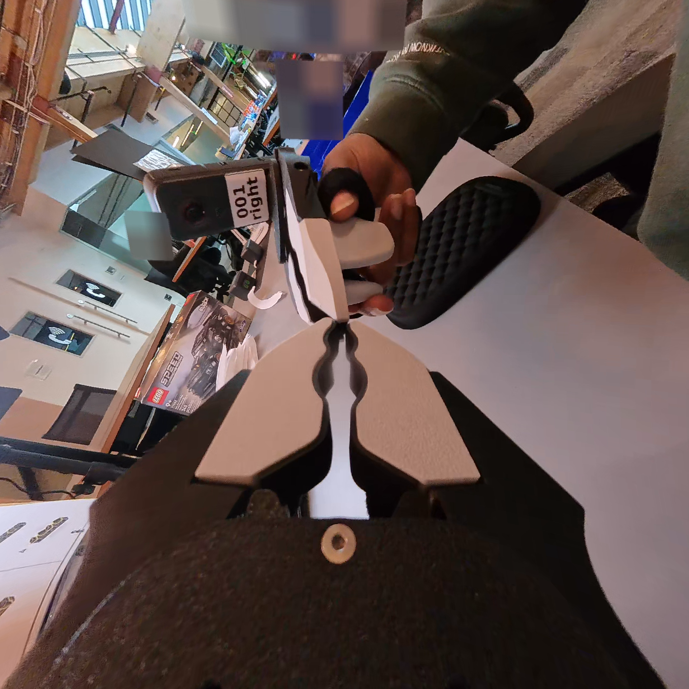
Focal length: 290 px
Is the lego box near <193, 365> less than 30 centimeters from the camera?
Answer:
Nope
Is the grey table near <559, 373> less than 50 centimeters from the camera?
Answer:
Yep
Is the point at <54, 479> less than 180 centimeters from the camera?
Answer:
Nope
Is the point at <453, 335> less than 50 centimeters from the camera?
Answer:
Yep
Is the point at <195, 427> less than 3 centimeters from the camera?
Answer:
Nope
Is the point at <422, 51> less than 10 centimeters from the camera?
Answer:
Nope
